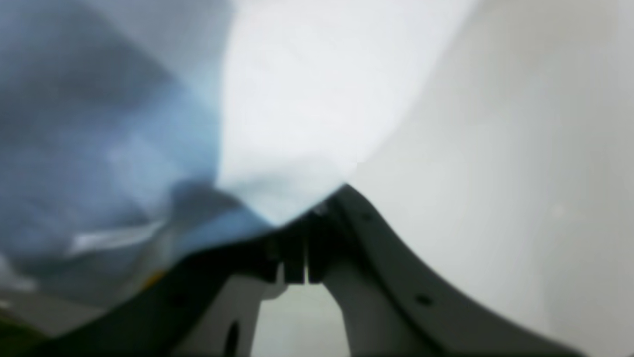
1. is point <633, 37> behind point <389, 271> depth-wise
Yes.
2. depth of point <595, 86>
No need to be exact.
Point <595, 86> has a depth from the camera of 138 millimetres.
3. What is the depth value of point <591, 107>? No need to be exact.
The camera sees point <591, 107> at a depth of 143 millimetres.
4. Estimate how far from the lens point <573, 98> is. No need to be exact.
Along the camera's viewing axis, point <573, 98> is 140 millimetres out.
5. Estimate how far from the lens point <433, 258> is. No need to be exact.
Point <433, 258> appears at a camera distance of 153 millimetres.
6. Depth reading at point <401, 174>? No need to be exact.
The depth of point <401, 174> is 138 millimetres.
